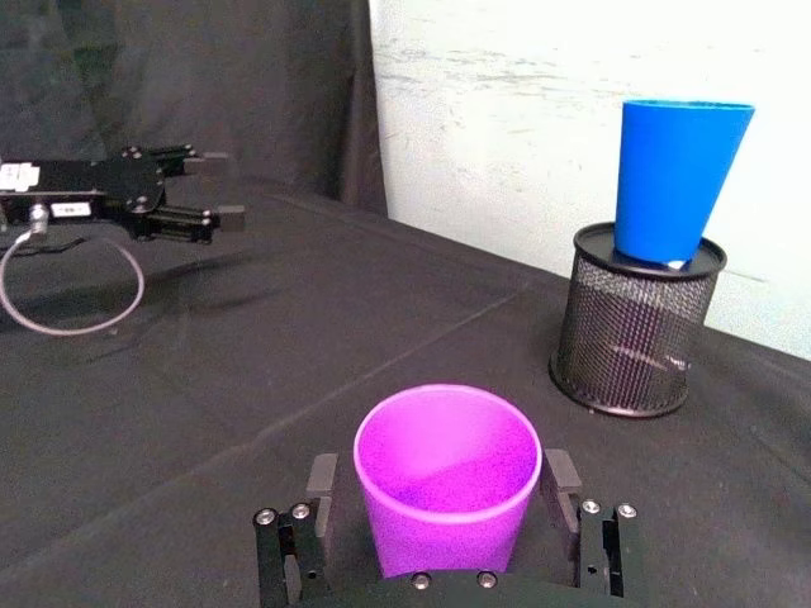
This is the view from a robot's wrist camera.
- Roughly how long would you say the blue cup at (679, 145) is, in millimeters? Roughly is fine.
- Approx. 84 millimetres.
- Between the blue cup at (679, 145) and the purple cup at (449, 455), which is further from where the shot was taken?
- The blue cup.
